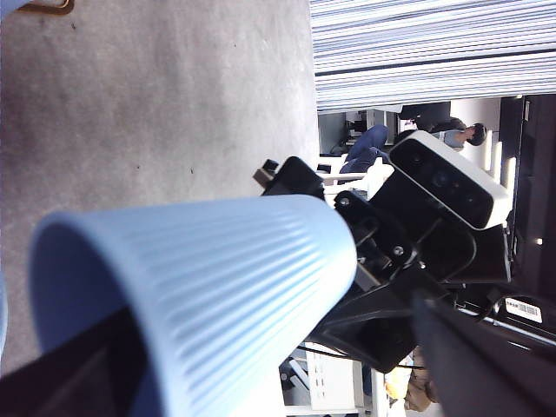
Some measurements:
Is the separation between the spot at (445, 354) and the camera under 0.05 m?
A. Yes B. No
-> B
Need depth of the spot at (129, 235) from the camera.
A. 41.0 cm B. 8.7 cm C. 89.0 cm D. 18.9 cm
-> B
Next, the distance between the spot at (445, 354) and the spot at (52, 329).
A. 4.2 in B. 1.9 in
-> A
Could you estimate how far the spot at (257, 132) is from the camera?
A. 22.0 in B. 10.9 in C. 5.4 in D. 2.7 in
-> A
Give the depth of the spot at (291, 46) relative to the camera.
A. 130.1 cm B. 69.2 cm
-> B
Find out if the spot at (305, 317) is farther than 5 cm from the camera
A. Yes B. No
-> A
